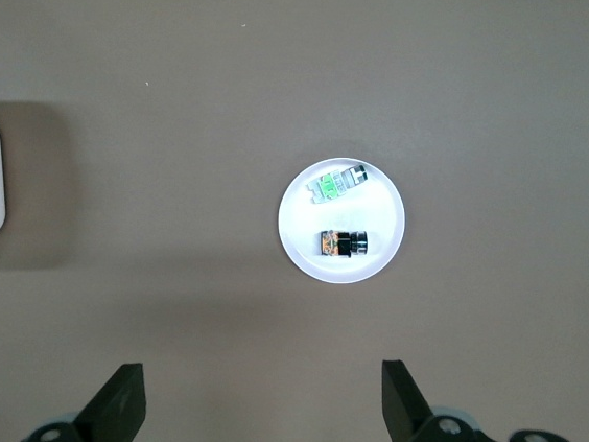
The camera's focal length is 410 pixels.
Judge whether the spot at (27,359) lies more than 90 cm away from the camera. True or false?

false

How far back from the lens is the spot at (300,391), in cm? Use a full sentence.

Measured from the camera, the spot at (300,391) is 63.2 cm away.

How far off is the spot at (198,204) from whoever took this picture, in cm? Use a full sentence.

From the lens, the spot at (198,204) is about 61.0 cm away.

